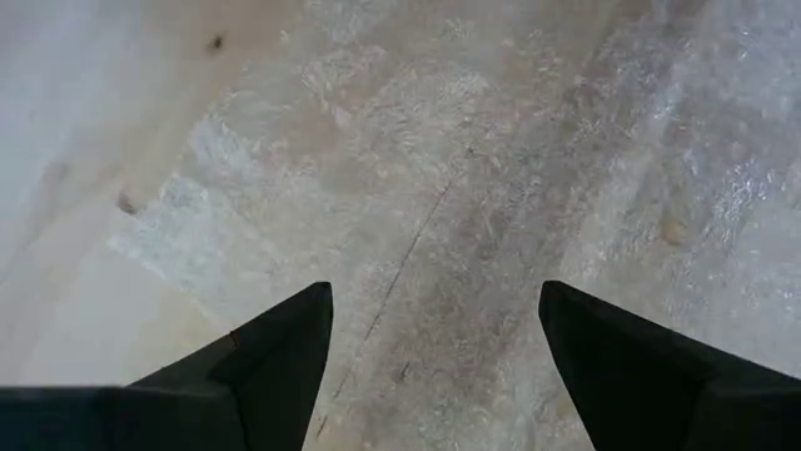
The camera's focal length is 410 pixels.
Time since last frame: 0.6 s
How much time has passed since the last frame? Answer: 0.6 s have passed since the last frame.
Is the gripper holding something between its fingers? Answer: No, there is just an empty gap between the fingers.
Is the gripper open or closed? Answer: Open
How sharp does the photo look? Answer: Somewhat soft and blurry
How much does the wrist need to advance for the fingertips to be even with the spot located at 501,150 (millimeters)? Answer: 98
